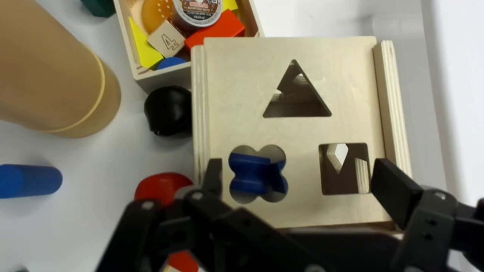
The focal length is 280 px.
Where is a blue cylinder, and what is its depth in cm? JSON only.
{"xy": [30, 180], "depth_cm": 24.7}
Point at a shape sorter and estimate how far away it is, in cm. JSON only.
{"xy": [238, 95], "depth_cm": 18.2}
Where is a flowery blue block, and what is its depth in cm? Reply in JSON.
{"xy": [249, 173], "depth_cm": 18.1}
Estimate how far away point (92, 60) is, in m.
0.256
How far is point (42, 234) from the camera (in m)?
0.291
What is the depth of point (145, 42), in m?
0.295
